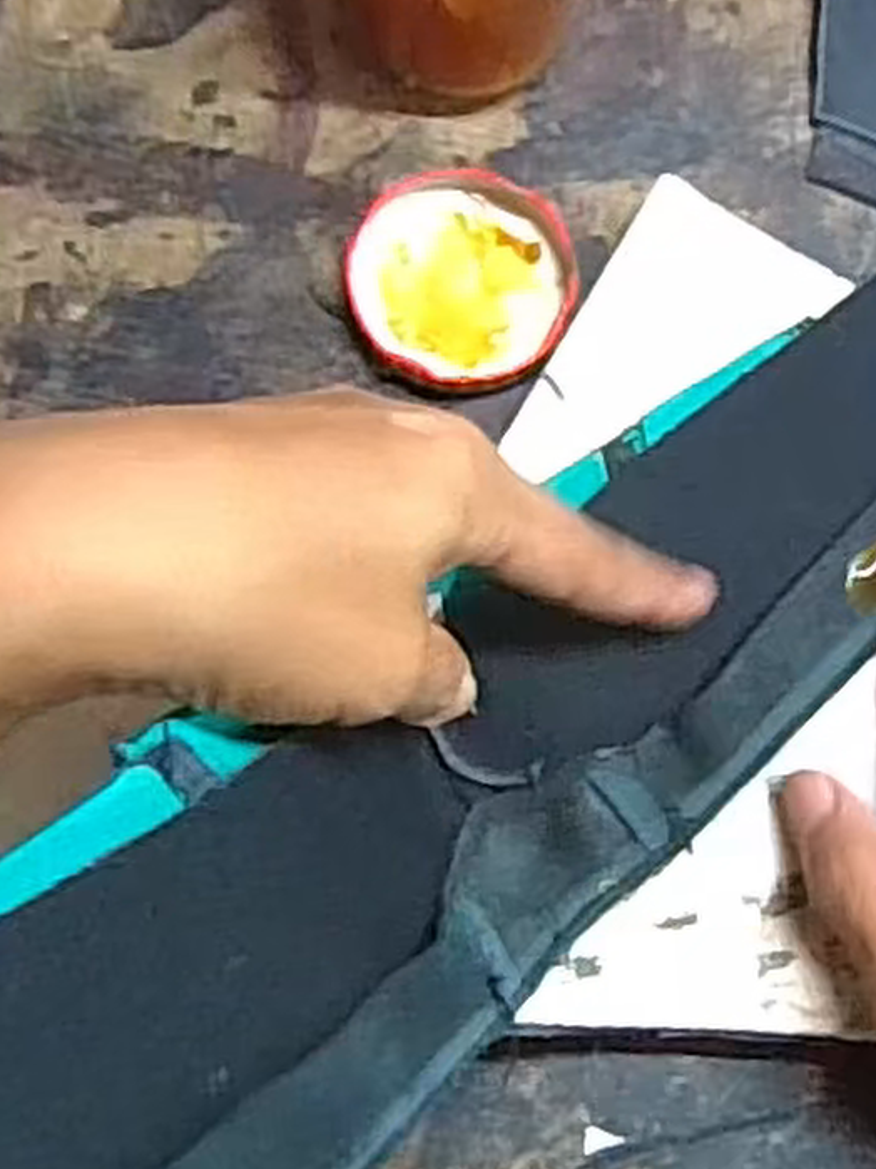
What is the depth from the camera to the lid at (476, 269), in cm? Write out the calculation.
Edge pixels: (341, 282), (581, 282)
Actual size parallel to the image plane ≈ 6.4 cm
Apparent size = 581 - 341 = 240 px
Focal length ≈ 1320 px
Depth = focal length · actual size / apparent size = 1320 · 6.4 / 240 = 35.2 cm
